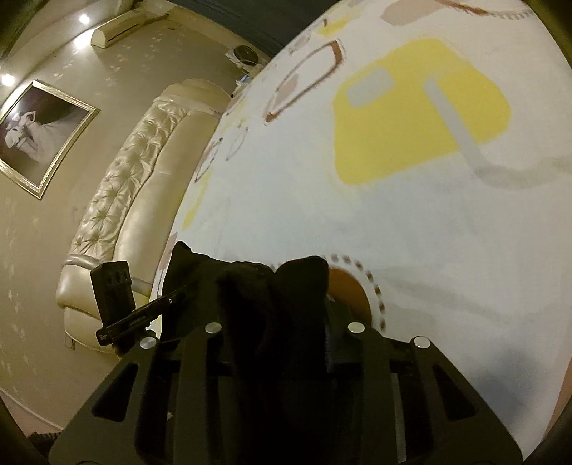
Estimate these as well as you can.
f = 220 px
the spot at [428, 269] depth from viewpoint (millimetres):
105
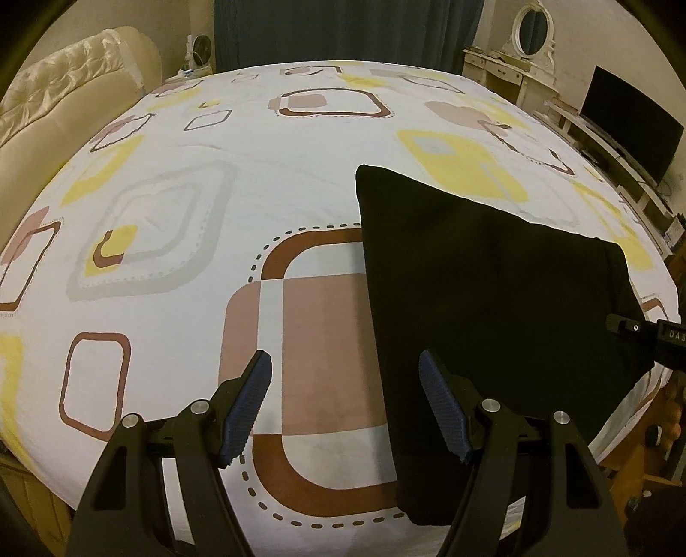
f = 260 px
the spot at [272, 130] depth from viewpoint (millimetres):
379
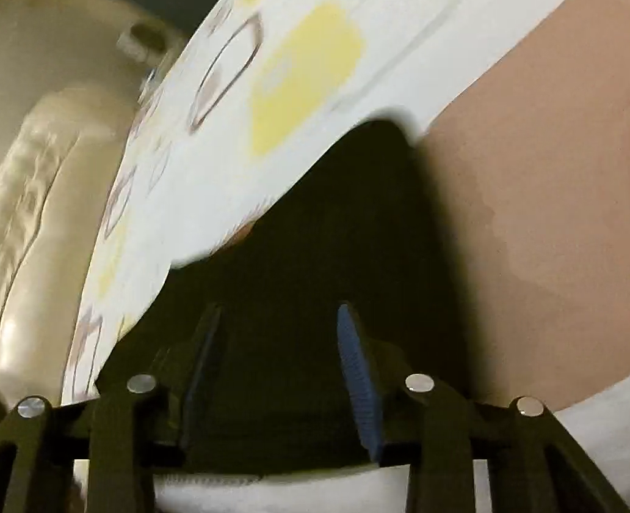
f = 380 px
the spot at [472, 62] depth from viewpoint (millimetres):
204
